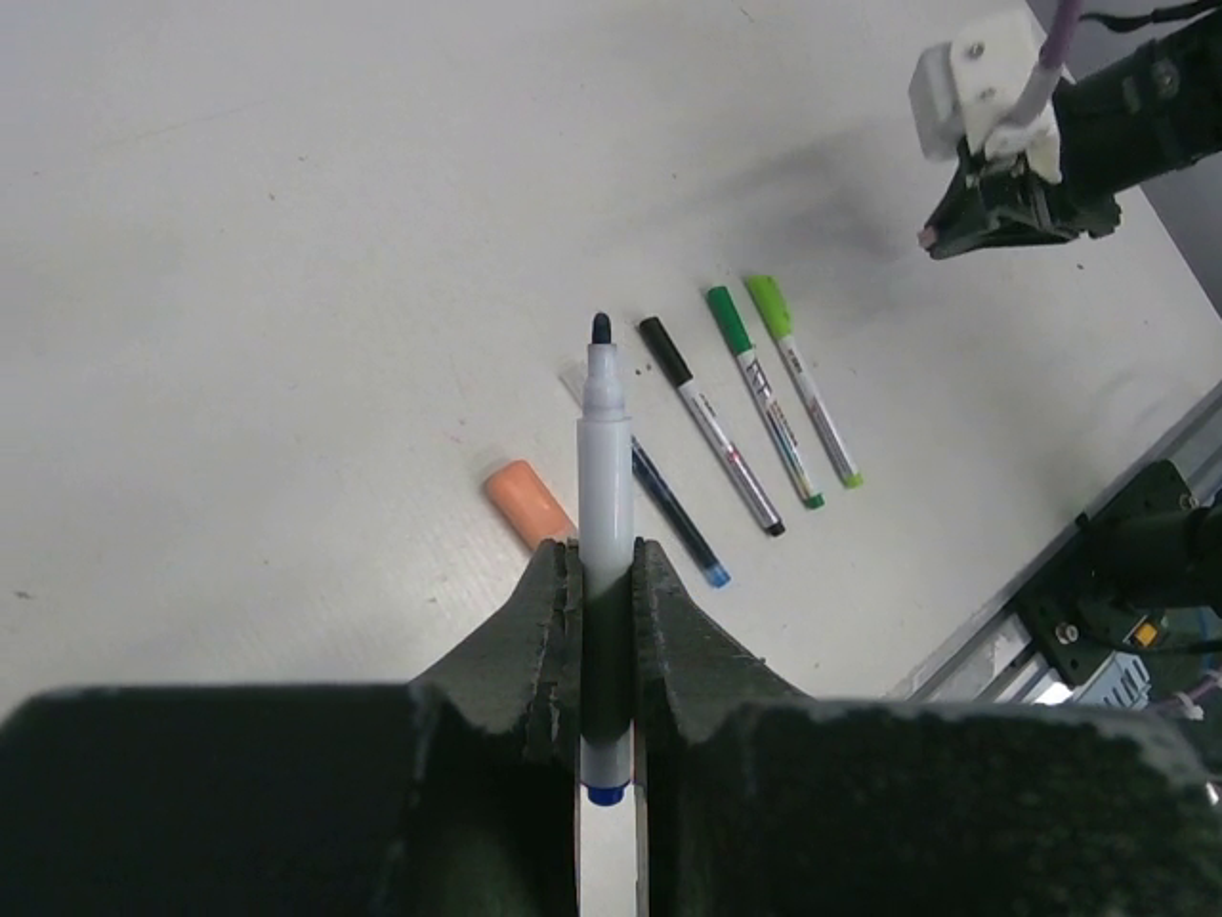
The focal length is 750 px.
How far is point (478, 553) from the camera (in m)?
0.364
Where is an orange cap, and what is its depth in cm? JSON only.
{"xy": [516, 488], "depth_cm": 35.9}
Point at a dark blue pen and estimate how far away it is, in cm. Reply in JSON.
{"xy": [646, 472], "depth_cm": 39.8}
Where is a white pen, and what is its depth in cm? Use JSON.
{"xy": [604, 428], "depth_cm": 12.2}
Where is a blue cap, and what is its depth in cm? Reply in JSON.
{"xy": [604, 797], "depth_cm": 12.4}
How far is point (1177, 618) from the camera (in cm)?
51.8
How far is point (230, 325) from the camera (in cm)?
34.7
